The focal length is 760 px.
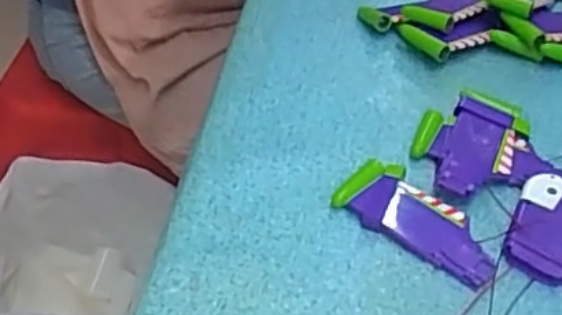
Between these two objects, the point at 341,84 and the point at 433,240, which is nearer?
the point at 433,240

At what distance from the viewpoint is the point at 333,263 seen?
1.242 ft

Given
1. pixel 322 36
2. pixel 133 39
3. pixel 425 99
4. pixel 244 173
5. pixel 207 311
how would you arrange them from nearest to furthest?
pixel 207 311 → pixel 244 173 → pixel 425 99 → pixel 322 36 → pixel 133 39

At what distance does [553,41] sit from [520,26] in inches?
0.92

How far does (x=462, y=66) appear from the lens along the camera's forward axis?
1.658 feet

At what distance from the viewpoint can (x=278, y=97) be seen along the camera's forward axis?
479 mm

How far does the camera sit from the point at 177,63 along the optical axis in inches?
30.39

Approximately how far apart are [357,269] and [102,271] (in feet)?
1.994

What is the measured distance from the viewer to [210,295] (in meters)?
0.361

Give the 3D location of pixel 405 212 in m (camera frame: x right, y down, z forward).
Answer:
(0.065, 0.029, 0.401)

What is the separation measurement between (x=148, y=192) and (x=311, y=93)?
49.6 cm

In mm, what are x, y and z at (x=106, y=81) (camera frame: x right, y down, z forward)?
(-187, -81, 816)

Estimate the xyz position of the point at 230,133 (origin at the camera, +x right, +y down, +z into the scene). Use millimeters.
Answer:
(-30, -14, 452)

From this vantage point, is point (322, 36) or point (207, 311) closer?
point (207, 311)

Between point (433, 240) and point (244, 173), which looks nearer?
point (433, 240)

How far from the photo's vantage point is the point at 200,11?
0.783 meters

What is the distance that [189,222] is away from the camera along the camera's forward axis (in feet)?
1.296

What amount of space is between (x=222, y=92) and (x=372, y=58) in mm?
108

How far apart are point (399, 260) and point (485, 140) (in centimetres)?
9.9

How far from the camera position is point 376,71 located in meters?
0.505

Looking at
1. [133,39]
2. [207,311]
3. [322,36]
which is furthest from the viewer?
[133,39]

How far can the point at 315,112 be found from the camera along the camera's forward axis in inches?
18.40

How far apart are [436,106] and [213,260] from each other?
178 millimetres
